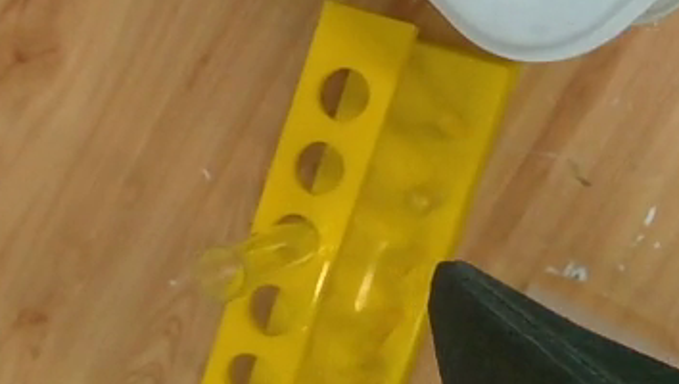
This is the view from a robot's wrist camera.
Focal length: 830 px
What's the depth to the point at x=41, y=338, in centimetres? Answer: 48.0 cm
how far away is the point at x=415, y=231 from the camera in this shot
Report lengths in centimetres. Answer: 41.5 cm
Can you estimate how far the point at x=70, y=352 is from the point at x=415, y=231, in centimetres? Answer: 21.8 cm
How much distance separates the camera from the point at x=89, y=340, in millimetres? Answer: 473 mm
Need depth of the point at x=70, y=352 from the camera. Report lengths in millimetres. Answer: 476 mm
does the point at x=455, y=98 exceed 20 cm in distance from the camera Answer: yep
